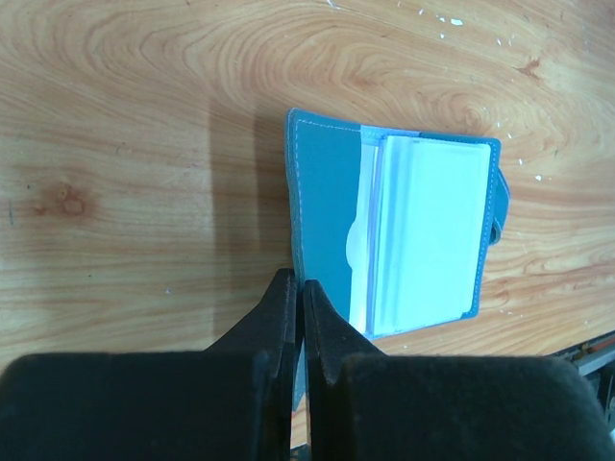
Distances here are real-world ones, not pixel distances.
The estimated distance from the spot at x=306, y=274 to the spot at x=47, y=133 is ten centimetres.
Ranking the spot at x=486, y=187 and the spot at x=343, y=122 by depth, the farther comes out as the spot at x=486, y=187.
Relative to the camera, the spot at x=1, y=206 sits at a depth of twelve centimetres.
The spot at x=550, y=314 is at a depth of thirty-two centimetres.
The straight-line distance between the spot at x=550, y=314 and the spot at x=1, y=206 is thirty-five centimetres.
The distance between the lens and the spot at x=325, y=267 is seventeen centimetres.
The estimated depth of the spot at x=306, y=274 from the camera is fifteen centimetres.
